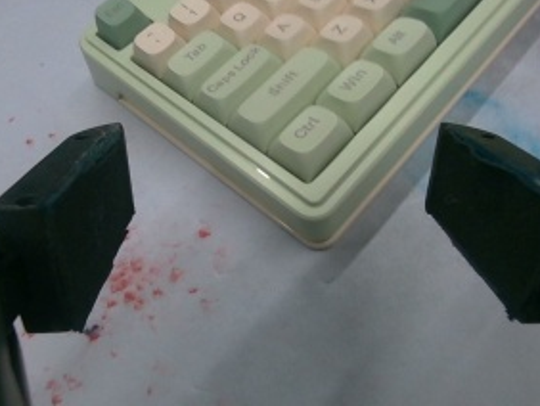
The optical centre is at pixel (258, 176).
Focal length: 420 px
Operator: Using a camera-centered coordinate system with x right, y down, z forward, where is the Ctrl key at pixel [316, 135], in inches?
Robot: 0.7, -0.5, 5.0
